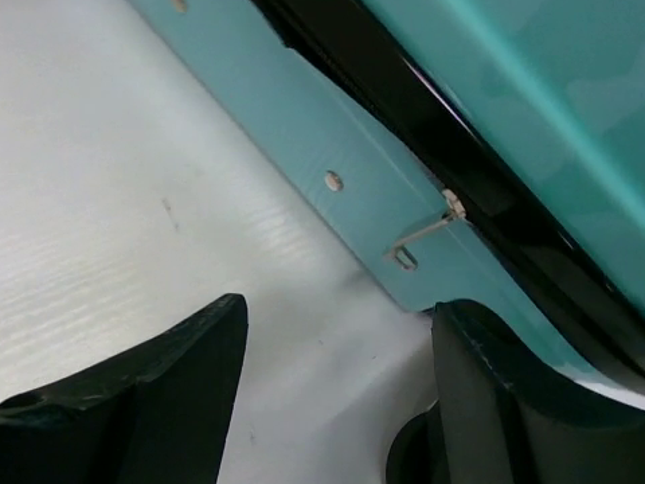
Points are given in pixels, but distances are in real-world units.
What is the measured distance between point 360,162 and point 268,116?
0.055 m

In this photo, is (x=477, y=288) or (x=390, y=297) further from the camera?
(x=390, y=297)

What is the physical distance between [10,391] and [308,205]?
0.466ft

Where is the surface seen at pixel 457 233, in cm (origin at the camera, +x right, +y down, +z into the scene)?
(4.6, -0.3, 18.0)

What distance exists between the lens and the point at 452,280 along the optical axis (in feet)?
0.667

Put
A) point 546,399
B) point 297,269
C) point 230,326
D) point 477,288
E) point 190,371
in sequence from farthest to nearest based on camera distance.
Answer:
point 297,269 > point 477,288 > point 230,326 > point 190,371 > point 546,399

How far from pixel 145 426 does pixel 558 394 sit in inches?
2.57

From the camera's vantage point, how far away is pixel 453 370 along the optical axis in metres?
0.115

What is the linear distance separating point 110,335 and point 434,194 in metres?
0.138

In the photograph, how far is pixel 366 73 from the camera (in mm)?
152

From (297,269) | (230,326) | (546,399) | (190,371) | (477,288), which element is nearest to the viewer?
(546,399)

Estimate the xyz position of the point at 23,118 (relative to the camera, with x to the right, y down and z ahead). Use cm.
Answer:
(-12.4, -5.1, 22.9)

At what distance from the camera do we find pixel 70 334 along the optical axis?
21.1 centimetres

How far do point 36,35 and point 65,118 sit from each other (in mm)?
40

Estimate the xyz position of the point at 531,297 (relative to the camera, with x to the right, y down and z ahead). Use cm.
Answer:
(6.8, 1.8, 17.0)

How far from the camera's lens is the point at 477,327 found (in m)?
0.120

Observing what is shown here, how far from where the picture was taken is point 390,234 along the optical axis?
0.216 meters

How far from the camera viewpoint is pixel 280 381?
23.0 centimetres

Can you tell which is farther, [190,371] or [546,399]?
[190,371]

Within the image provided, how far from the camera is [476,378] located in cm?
9.3

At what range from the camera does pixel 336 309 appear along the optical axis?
9.74 inches

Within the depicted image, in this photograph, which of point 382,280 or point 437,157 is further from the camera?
point 382,280

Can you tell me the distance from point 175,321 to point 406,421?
113mm
